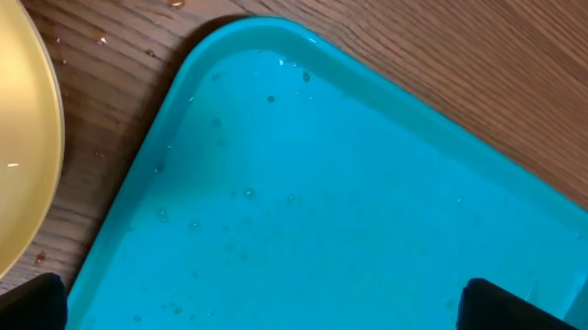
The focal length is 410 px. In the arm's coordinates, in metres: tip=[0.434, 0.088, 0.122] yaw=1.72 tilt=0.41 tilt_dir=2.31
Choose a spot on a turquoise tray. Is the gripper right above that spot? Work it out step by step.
Turquoise tray: pixel (317, 208)
Going straight down, the gripper lands at: (180, 165)
Gap right in the picture ≈ 0.081 m
Gap up in the picture ≈ -0.033 m
Picture right, in the arm's axes = (cos(yaw), sin(yaw)) = (cos(1.72), sin(1.72)) = (-0.149, 0.989)
Picture up, in the arm's axes = (-sin(yaw), cos(yaw)) = (-0.989, -0.149)
Move = gap right × picture right + gap up × picture up = 0.081 × (-0.149, 0.989) + (-0.033) × (-0.989, -0.149) = (0.021, 0.085) m
Goal = tip + move = (0.434, 0.088) + (0.021, 0.085) = (0.455, 0.173) m
Length of the move = √(0.021² + 0.085²) = 0.088 m
Lined up (within 0.02 m)? 0.088 ≥ 0.02, so no
